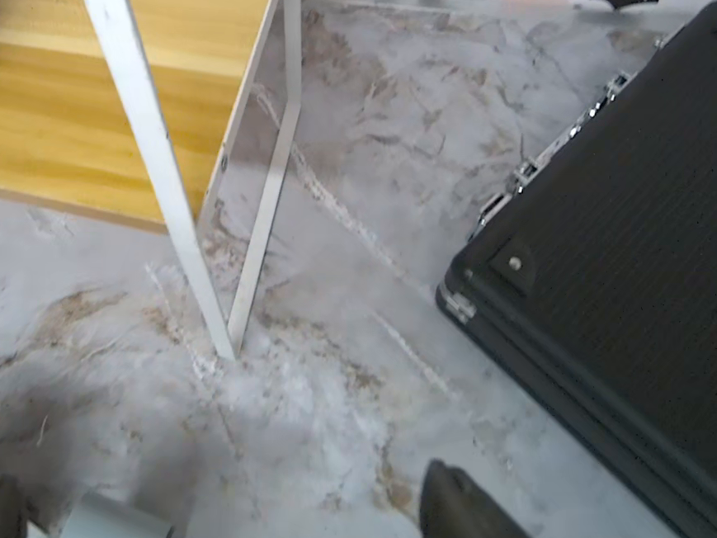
- pixel 603,328 depth estimate (cm): 32.9
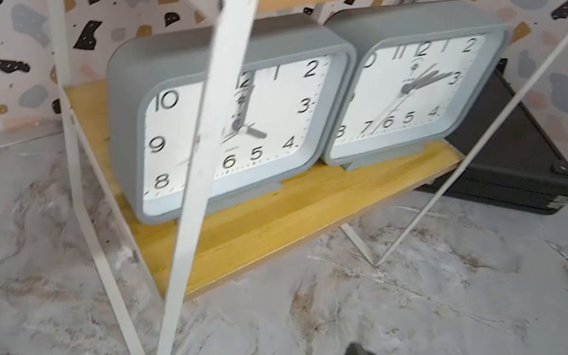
- pixel 119,32 depth estimate (cm): 47.7
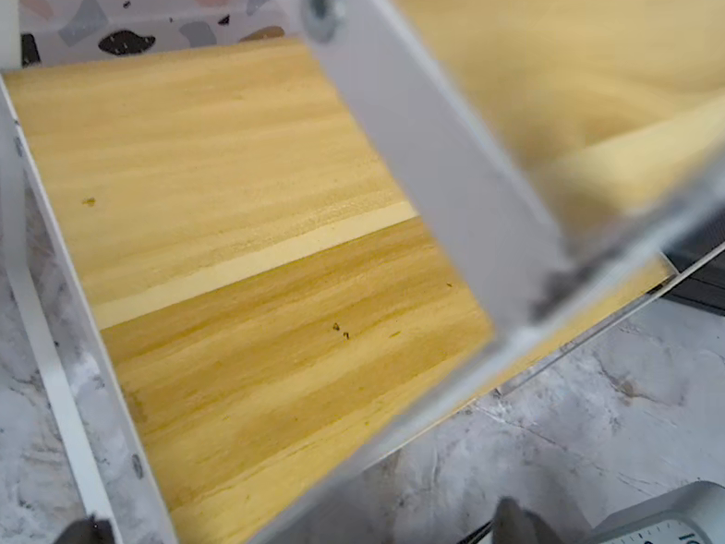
- pixel 329,474 depth estimate (cm): 20.8
